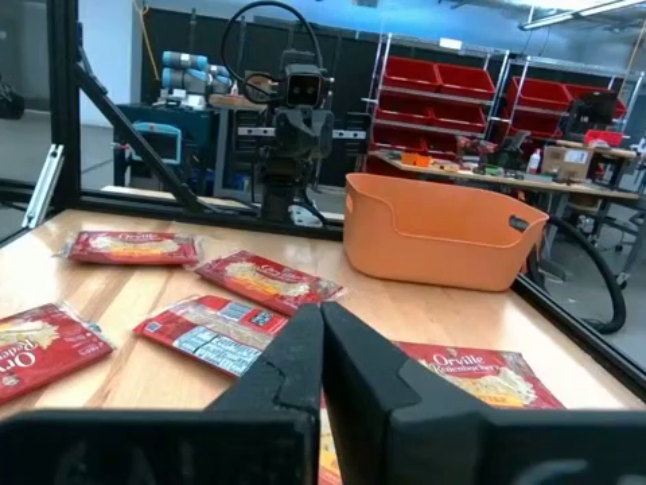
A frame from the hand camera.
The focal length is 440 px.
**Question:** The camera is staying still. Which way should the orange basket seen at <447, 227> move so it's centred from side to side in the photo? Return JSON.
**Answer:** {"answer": "left"}

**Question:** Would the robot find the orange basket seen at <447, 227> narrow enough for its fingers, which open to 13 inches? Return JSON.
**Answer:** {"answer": true}

